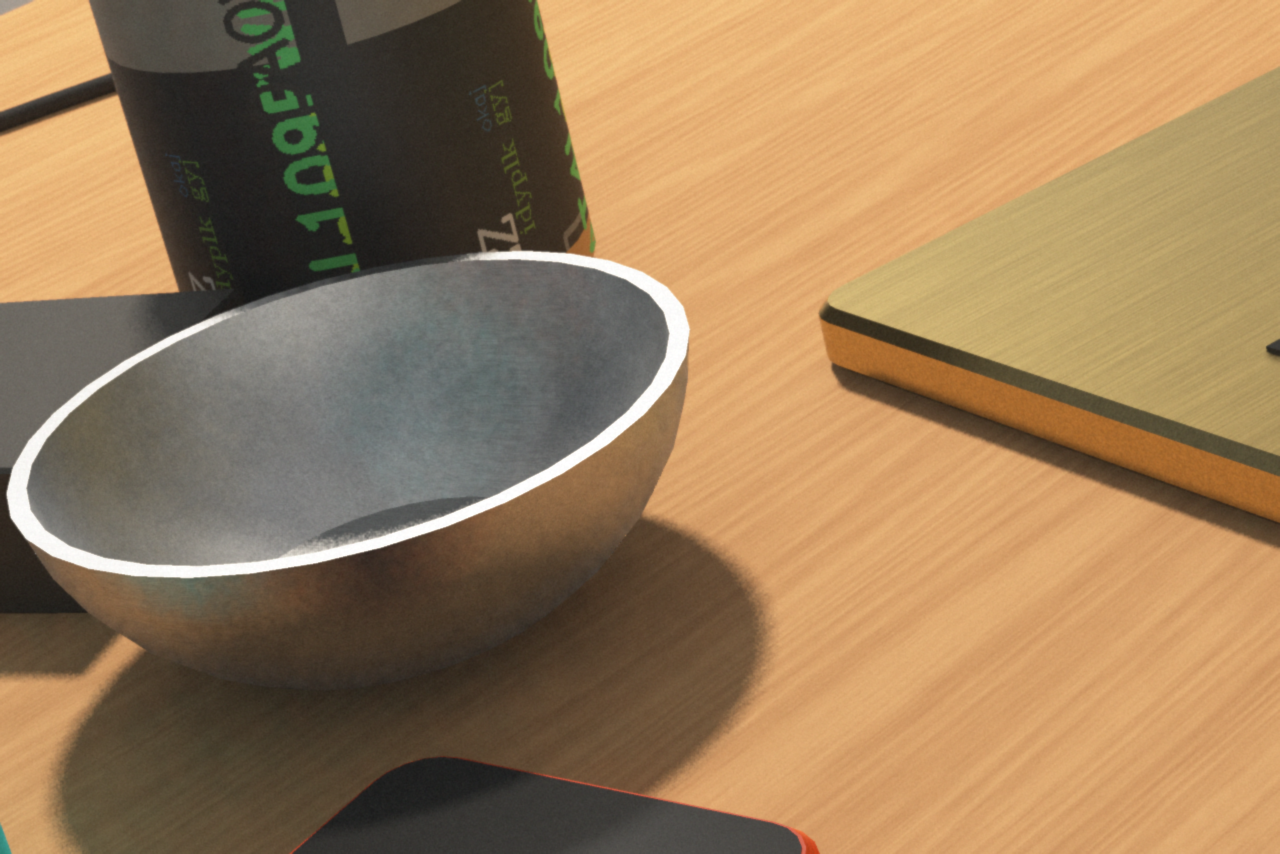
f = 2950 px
[request] the bowl at pixel column 362, row 459 vs the point at column 1274, row 794, which is further away
[reply] bowl at pixel column 362, row 459
[request] What is the depth value of the point at column 658, row 43 in millimeters?
[reply] 697
[request] Could you check which is nearer to the camera, the point at column 402, row 240 or the point at column 10, row 287?
[reply] point at column 402, row 240
[request] How far is the point at column 386, row 277 from me, looking through this camera in millimeters?
[reply] 497
[request] how far away is the point at column 1080, row 286 from the camera in this shot
[millimeters]
[reply] 490
[request] How far is the point at column 1274, row 794 to the bowl at pixel column 362, row 459 in millimeters?
[reply] 183
[request] So how far is the point at column 829, row 279 from the point at column 402, row 240 in millimeters?
[reply] 80
[request] Estimate the distance from the camera to the point at column 829, row 279. [millimeters]
[reply] 547
